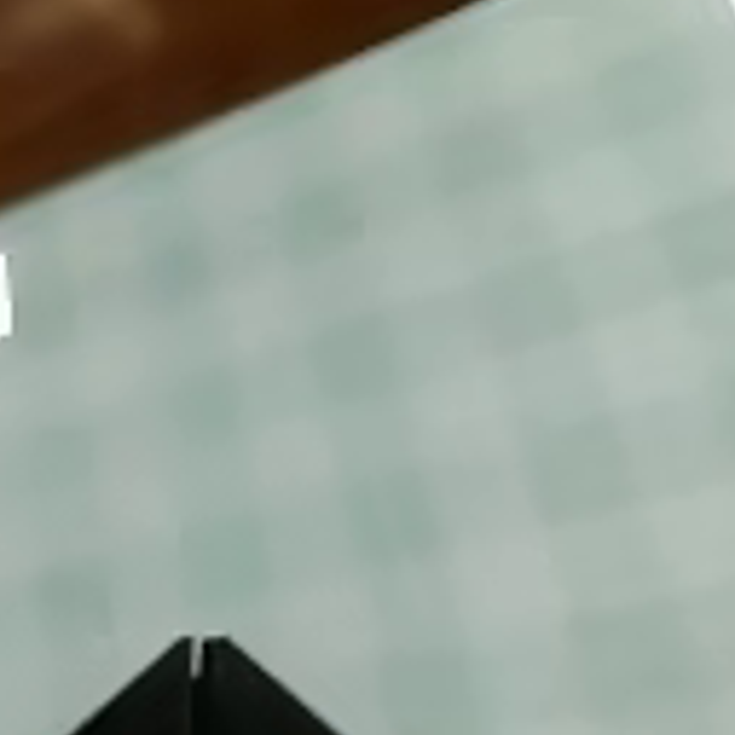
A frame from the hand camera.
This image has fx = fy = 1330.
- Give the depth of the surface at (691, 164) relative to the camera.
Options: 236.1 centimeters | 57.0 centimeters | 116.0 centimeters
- 57.0 centimeters
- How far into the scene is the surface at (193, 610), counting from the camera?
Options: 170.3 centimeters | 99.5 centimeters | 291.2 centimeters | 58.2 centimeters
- 58.2 centimeters
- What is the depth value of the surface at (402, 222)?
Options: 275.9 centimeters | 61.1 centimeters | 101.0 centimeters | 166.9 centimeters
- 61.1 centimeters
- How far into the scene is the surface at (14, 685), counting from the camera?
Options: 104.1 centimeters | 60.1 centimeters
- 60.1 centimeters
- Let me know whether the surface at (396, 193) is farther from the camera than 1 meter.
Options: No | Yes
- No
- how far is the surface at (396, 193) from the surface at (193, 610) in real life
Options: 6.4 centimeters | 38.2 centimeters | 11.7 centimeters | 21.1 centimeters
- 21.1 centimeters
